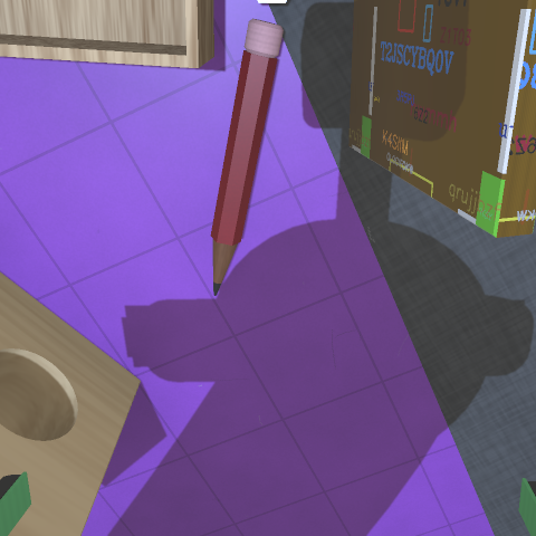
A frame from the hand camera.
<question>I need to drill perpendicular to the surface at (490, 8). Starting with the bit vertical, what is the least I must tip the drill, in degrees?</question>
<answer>75</answer>
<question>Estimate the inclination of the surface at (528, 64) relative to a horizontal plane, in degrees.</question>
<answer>14</answer>
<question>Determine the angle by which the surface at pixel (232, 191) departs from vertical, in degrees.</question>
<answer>89</answer>
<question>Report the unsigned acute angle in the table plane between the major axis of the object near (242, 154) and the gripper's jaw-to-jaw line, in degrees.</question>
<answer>76</answer>
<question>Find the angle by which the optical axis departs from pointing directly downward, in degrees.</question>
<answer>24</answer>
